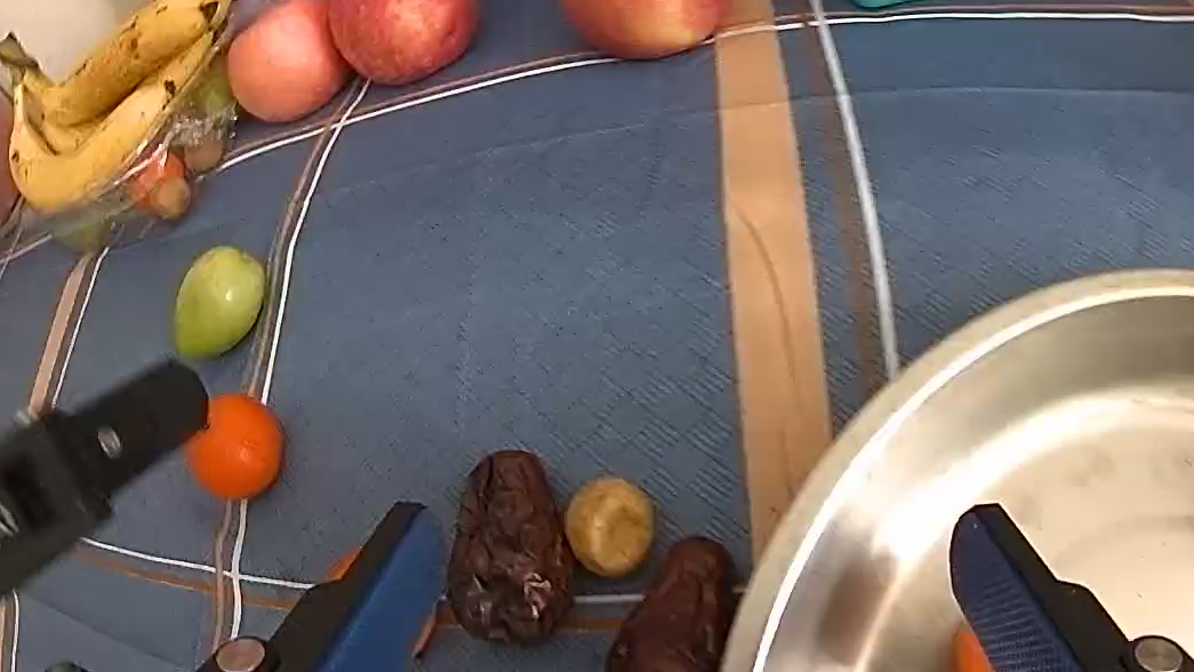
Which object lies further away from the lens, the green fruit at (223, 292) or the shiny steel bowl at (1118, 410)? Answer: The green fruit.
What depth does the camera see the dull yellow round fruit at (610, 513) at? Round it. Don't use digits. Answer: Eighteen centimetres.
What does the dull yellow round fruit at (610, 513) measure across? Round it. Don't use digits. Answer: Two centimetres.
